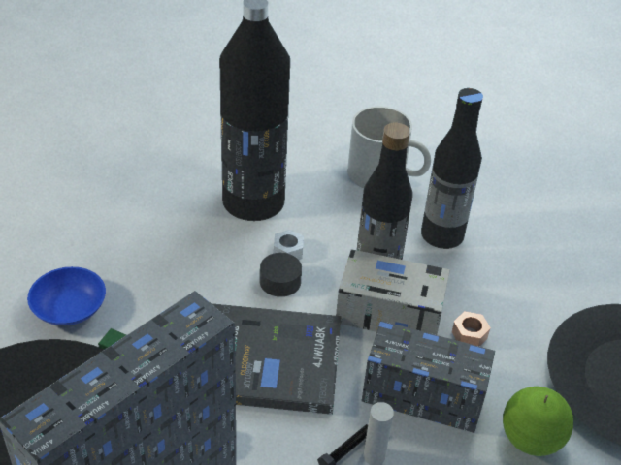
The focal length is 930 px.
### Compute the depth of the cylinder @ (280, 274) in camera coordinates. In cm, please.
~117.4cm.

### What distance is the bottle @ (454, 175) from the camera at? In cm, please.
~117.2cm.

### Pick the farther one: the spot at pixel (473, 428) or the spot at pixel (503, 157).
The spot at pixel (503, 157).

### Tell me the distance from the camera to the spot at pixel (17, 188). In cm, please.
~130.6cm.

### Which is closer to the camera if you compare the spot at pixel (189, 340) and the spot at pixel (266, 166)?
The spot at pixel (189, 340).

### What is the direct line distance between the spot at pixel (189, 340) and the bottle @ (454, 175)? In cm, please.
~51.2cm.

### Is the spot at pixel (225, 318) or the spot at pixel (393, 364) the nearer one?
The spot at pixel (225, 318).

